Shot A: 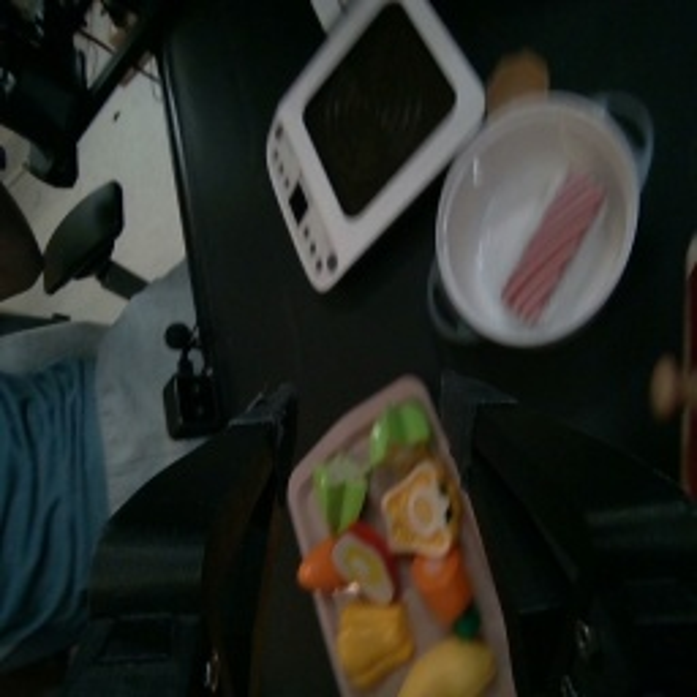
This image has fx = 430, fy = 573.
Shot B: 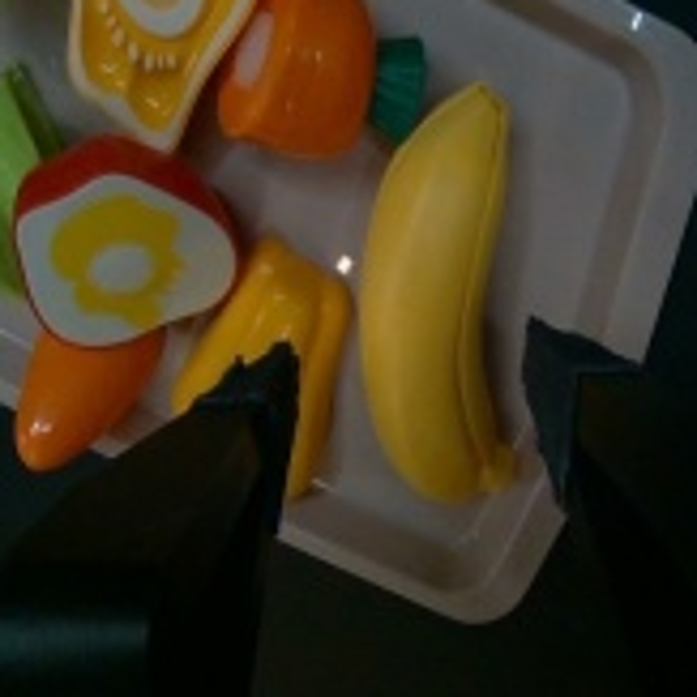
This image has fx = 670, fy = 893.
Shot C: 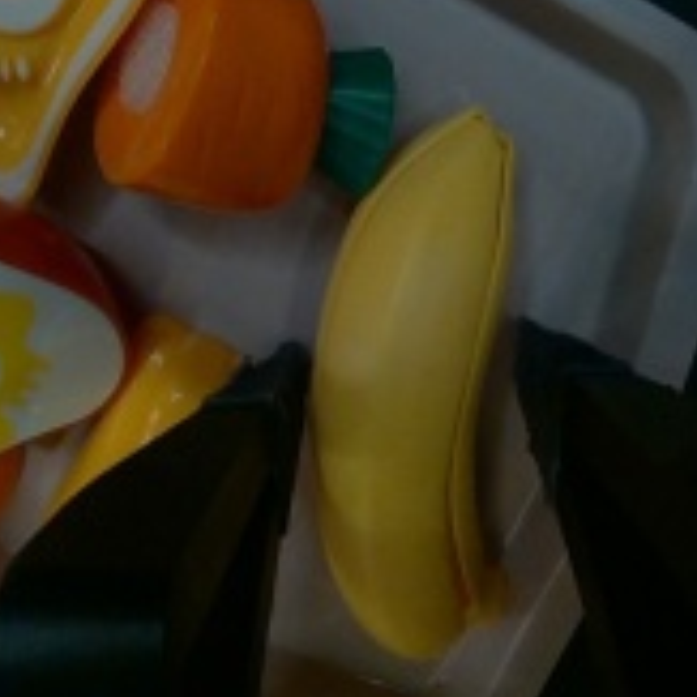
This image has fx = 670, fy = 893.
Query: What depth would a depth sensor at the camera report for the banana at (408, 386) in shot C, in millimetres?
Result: around 131 millimeters
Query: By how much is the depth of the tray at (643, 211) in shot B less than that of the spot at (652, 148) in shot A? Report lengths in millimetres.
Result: 89 millimeters
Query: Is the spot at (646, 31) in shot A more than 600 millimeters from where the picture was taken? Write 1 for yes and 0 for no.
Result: 0
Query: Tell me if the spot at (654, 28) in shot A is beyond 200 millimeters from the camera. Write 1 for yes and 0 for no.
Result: 1
